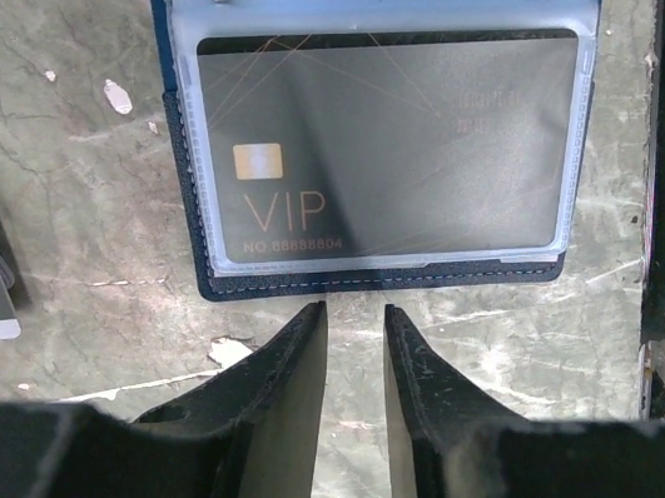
In this picture, how far from the camera is point (569, 255) (mm)? Just the number.
155
In this picture, how far from the camera is point (458, 61) (mm)? Just the number.
121
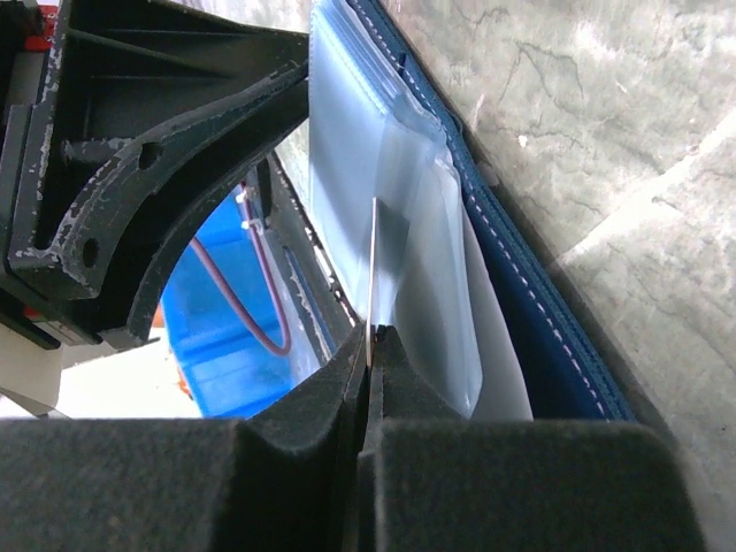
In this picture, how far from the camera is point (191, 367) (mm)? Just the number.
535
In this picture, how far from the camera is point (395, 391) (mm)? Just the number.
92
